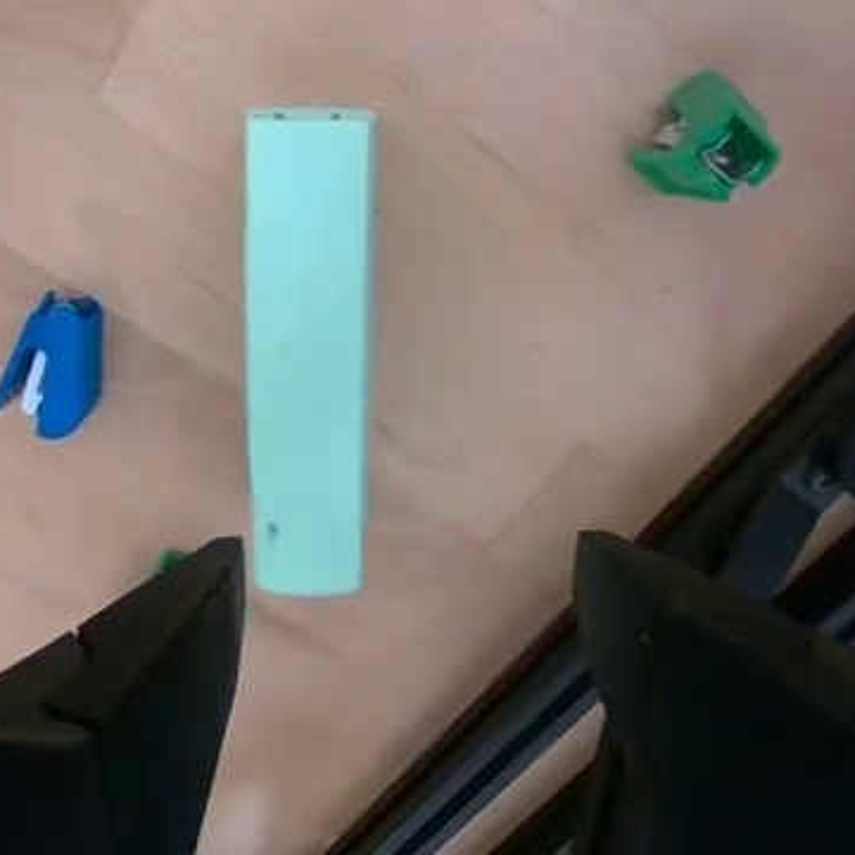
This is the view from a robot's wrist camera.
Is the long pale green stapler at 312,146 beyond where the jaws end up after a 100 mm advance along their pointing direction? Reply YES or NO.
NO
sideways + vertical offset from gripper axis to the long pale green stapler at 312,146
1.5 cm to the left, 5.5 cm up
